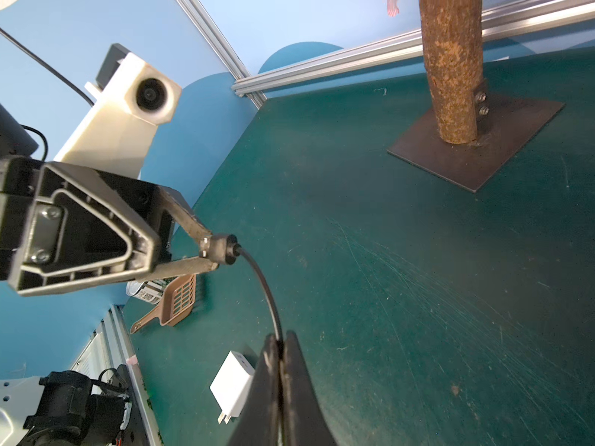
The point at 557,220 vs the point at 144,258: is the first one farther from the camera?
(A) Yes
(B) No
A

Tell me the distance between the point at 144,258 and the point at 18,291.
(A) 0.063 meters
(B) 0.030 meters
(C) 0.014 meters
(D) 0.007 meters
A

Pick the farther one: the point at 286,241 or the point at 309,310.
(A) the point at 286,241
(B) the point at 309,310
A

